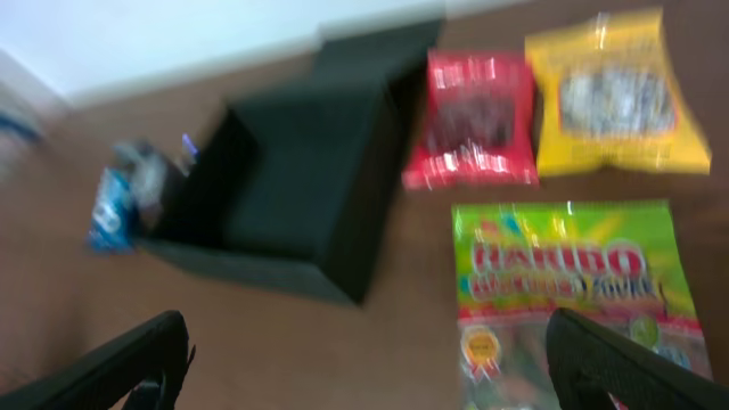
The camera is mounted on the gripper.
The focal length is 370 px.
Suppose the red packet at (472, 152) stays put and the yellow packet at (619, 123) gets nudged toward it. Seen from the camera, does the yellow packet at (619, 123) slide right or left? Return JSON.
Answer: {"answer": "left"}
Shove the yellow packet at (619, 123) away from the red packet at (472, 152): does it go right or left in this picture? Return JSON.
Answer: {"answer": "right"}
